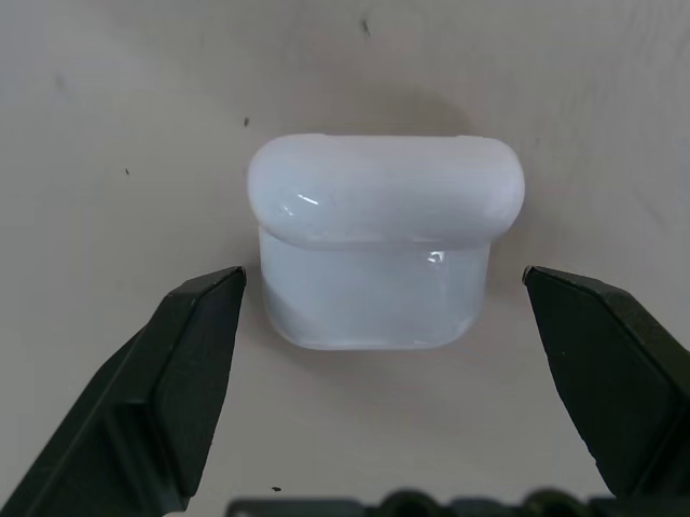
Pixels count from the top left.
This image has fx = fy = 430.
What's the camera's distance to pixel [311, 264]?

roughly 0.088 metres

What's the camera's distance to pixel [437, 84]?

roughly 0.089 metres

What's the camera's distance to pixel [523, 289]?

roughly 0.103 metres

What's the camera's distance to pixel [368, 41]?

roughly 0.087 metres

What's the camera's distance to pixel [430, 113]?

roughly 0.091 metres

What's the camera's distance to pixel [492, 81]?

roughly 0.088 metres

